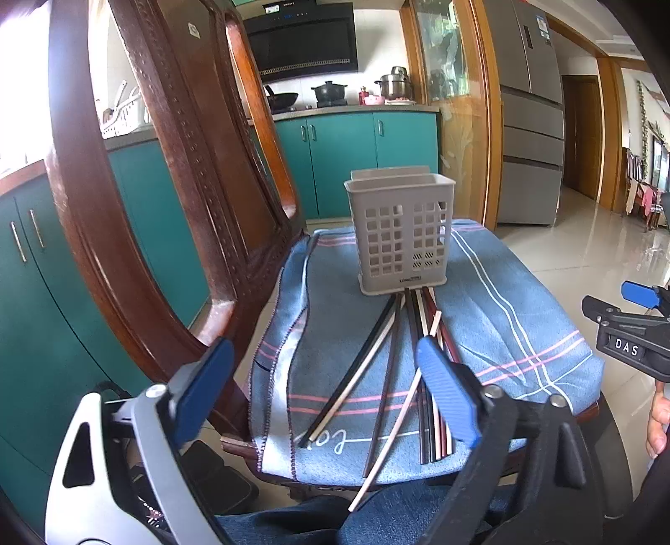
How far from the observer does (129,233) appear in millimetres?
126

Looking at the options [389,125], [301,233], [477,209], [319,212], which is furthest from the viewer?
[319,212]

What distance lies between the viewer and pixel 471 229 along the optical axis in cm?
49.8

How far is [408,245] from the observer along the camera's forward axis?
34.9 centimetres

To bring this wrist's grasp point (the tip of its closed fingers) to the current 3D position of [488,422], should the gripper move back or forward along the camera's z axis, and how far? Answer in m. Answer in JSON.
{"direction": "back", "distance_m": 0.077}

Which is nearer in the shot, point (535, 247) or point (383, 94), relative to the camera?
point (535, 247)

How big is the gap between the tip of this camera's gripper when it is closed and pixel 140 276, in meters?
0.12

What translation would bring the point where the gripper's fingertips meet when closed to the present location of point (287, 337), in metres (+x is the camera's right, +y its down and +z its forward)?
(-0.049, 0.050, 0.190)

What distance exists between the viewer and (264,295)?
0.972 feet

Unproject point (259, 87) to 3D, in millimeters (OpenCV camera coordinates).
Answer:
(-118, -329, 366)

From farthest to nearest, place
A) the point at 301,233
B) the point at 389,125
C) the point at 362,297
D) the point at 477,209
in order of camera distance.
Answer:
the point at 389,125, the point at 477,209, the point at 301,233, the point at 362,297

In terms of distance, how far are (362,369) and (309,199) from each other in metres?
1.62

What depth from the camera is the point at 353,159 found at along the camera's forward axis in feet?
5.26

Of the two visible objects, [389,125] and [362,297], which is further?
[389,125]

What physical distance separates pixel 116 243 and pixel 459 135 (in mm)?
1614

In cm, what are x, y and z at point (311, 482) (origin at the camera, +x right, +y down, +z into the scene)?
(-1.2, 18.6, 17.1)

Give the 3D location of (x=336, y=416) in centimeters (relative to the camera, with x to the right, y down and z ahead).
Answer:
(1.1, 14.1, 22.3)

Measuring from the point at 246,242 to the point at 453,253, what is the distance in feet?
1.21

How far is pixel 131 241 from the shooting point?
0.418ft

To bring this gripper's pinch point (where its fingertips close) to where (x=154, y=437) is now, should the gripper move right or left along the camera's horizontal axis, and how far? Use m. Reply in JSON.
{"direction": "left", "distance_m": 0.046}

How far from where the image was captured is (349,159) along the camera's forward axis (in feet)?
5.28

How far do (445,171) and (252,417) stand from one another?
1.79 metres

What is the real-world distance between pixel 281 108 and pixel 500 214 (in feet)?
5.92

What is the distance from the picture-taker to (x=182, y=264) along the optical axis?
0.91 m

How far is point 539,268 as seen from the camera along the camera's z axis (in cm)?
111.7

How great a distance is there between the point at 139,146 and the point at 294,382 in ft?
2.91

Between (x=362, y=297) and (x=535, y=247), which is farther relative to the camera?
(x=535, y=247)
